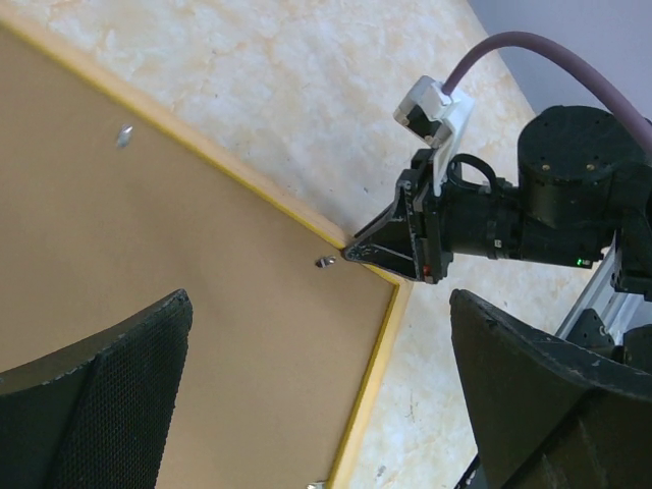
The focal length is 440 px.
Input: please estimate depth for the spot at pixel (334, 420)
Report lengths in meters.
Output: about 0.393 meters
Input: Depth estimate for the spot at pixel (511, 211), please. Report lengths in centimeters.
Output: about 32.7 centimeters
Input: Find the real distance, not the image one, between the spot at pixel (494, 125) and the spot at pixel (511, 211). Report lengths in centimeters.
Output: about 34.6 centimeters
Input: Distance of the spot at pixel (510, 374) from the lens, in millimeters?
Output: about 101 millimeters
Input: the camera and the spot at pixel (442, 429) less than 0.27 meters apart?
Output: no
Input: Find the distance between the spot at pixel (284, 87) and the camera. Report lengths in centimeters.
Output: about 45.8 centimeters
